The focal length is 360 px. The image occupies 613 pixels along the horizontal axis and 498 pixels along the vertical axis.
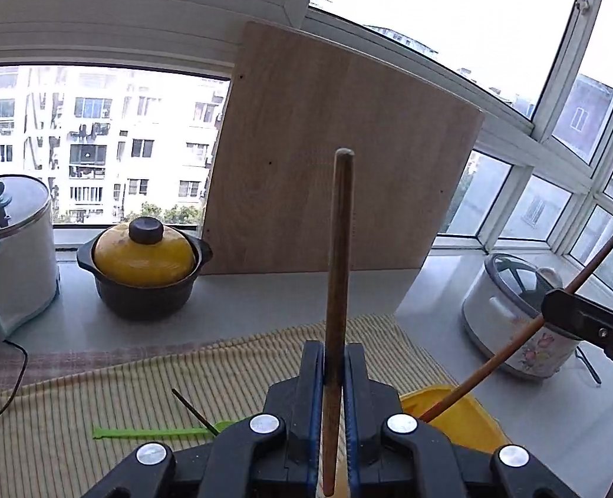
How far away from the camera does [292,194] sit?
604mm

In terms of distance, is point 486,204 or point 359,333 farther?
point 486,204

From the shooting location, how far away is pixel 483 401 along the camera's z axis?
520mm

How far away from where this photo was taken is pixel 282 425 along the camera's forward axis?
0.076 m

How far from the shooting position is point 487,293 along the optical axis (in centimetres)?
61.2

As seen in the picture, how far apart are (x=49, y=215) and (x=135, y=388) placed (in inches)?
9.80

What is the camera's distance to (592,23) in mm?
714

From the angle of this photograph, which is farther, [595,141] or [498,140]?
[595,141]

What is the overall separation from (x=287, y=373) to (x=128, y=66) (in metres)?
0.503

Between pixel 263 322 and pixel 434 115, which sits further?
pixel 434 115

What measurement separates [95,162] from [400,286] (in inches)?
25.59

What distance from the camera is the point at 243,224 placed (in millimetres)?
592

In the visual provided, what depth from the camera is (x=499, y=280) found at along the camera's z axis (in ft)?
1.920

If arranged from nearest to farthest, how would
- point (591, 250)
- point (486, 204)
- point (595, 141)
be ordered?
point (486, 204) → point (595, 141) → point (591, 250)

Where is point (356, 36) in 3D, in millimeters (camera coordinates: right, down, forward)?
(84, -382, 566)

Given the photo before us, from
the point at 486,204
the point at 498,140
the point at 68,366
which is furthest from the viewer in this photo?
the point at 486,204

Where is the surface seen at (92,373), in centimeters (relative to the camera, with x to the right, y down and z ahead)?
(-25.6, 14.4, 35.7)

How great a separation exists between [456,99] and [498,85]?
309 mm

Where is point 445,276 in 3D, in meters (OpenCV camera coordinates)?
(0.356, 0.068, 0.884)

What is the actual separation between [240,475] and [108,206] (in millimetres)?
622

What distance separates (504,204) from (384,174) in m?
0.638

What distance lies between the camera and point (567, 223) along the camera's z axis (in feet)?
4.727

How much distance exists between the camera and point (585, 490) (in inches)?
14.43
